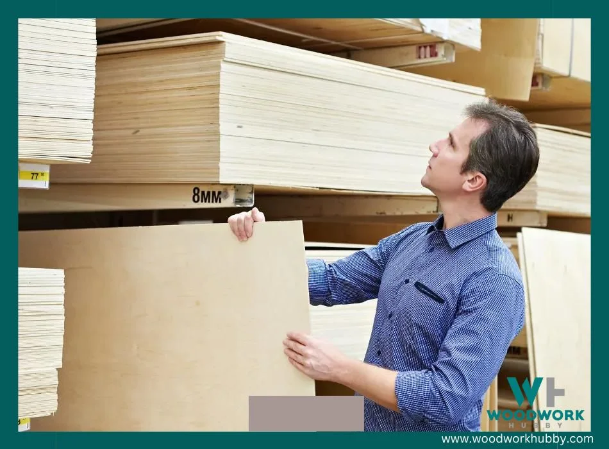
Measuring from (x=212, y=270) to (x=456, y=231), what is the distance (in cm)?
83

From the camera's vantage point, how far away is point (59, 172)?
11.1 feet

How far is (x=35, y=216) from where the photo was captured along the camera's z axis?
4.72m

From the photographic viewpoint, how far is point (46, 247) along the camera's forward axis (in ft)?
10.5

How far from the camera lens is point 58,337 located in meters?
2.58

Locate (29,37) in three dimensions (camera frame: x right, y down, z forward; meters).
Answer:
(-0.89, -0.61, 2.53)

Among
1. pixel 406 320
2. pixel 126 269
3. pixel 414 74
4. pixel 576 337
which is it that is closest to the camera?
pixel 406 320

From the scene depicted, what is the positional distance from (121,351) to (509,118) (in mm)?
1613

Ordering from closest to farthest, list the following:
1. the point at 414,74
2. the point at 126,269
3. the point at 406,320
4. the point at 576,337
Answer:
the point at 406,320 → the point at 126,269 → the point at 414,74 → the point at 576,337

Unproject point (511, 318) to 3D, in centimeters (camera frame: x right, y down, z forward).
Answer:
(61, 28, 229)

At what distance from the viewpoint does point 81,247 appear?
3.08 metres

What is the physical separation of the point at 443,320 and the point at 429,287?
0.37 feet

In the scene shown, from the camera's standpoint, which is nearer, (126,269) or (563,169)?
(126,269)

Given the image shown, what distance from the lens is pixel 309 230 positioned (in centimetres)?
461

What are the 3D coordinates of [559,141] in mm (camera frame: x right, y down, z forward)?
(1567, -509, 4758)

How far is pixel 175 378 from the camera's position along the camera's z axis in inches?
108

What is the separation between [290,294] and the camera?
98.1 inches

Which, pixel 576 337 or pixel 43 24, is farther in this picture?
pixel 576 337

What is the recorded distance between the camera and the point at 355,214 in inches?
162

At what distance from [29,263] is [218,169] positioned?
101cm

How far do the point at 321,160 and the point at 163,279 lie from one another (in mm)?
888

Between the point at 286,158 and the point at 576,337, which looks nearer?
the point at 286,158

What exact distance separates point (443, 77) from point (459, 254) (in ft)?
7.89
